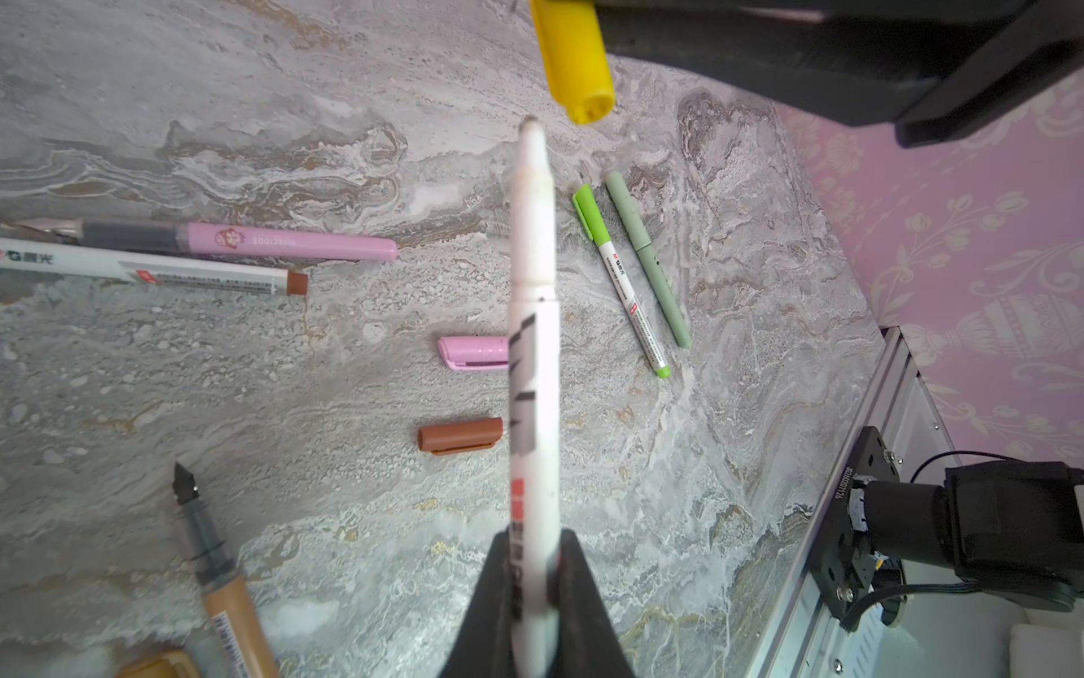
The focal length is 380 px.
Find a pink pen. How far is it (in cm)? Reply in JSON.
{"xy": [107, 234], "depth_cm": 14.1}
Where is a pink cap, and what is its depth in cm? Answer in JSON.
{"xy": [472, 354], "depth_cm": 20.2}
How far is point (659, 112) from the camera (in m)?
0.355
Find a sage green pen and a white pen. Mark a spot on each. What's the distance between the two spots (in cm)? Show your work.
Sage green pen: pixel (626, 205), depth ≈ 28.9 cm
White pen: pixel (532, 309), depth ≈ 7.0 cm
Gap across the image ≈ 10.9 cm
Depth gap = 28.9 - 7.0 = 21.9 cm
Straight-line distance = √(gap across the image² + depth gap²) = √(10.9² + 21.9²) = 24.5 cm
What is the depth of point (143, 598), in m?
0.132
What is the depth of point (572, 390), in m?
0.241
